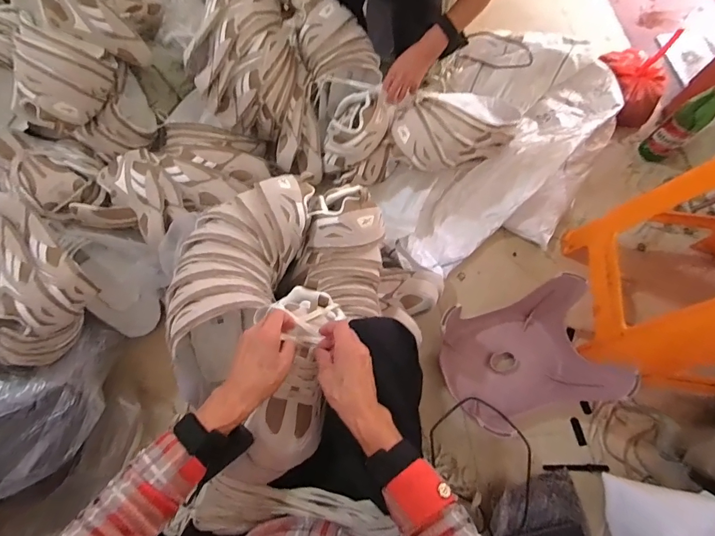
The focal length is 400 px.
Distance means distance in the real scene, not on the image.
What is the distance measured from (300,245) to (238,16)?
19.46 inches

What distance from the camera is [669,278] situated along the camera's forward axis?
1.070 metres

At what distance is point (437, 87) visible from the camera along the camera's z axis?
1.112 metres

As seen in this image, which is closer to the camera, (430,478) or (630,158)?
(430,478)

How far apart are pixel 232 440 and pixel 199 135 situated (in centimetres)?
75.6

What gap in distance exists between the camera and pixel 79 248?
819mm

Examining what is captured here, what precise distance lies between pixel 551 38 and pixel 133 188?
3.692 ft

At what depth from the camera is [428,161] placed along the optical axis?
0.898 metres

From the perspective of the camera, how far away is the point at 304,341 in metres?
0.533

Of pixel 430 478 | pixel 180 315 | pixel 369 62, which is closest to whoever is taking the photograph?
pixel 430 478

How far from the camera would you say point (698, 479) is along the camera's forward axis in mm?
935

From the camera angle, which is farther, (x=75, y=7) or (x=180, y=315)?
(x=75, y=7)

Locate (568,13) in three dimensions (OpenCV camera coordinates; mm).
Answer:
(703, -858, 1405)

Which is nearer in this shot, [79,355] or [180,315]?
[180,315]

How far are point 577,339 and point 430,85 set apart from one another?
2.478 ft

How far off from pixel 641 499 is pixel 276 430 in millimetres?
752

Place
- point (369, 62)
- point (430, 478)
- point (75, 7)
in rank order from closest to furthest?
point (430, 478) < point (75, 7) < point (369, 62)

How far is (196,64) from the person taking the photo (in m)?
0.907

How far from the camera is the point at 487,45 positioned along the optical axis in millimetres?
1127

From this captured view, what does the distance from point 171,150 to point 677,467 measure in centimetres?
132.3

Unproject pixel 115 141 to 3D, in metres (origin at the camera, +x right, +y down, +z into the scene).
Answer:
(-0.569, -0.296, 0.907)

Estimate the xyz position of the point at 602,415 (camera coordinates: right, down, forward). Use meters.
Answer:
(0.550, 0.334, 0.950)

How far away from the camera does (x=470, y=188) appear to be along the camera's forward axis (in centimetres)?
104.6
